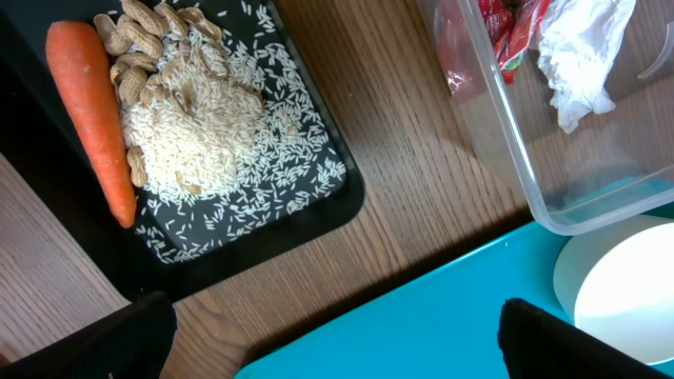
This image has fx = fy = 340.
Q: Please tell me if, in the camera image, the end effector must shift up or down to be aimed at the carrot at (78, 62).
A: up
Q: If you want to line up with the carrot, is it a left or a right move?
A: left
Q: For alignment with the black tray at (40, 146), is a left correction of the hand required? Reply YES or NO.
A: YES
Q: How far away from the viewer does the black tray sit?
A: 22.4 centimetres
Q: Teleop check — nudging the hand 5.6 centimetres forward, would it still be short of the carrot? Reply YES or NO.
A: YES
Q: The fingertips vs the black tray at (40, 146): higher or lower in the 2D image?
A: lower
